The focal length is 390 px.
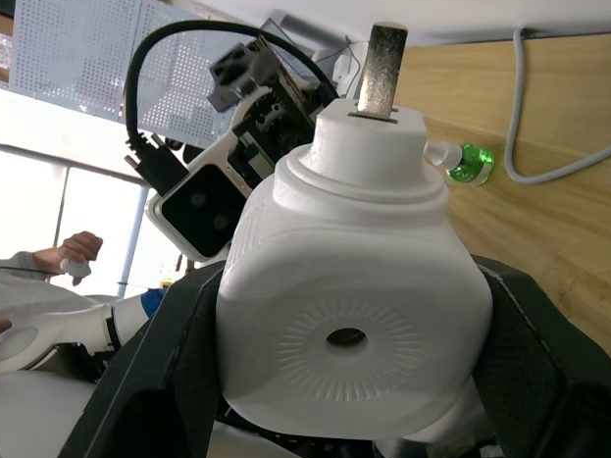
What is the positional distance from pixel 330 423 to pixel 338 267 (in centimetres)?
4.4

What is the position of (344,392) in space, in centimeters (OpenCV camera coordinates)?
(0.9, 3.7, 8.7)

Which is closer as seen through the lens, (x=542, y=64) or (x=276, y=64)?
(x=276, y=64)

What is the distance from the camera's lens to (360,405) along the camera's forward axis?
0.291 feet

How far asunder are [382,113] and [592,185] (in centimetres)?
30.5

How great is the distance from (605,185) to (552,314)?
0.956 feet

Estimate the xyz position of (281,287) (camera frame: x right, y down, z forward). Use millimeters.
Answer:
(-4, 11, 71)

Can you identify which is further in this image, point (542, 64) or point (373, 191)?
point (542, 64)

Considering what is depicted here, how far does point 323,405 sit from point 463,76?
0.498 metres

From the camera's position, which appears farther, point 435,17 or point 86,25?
point 86,25

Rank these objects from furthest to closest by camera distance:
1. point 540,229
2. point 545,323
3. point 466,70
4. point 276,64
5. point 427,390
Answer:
point 466,70 → point 540,229 → point 276,64 → point 427,390 → point 545,323

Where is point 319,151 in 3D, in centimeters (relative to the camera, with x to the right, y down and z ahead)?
(0.3, -1.5, 7.7)

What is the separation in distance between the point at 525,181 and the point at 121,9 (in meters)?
1.169

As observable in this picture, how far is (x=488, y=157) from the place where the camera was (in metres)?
0.401

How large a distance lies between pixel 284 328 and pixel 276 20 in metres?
1.089

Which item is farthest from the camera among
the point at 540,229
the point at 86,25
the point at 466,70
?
the point at 86,25

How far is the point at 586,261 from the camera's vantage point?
28.7cm

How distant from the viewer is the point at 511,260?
1.144 feet

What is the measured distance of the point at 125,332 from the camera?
1.196 feet

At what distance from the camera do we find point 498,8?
0.408 metres

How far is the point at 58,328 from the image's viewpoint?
35.5 centimetres

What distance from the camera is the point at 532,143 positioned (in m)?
0.362

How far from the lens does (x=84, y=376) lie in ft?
1.084
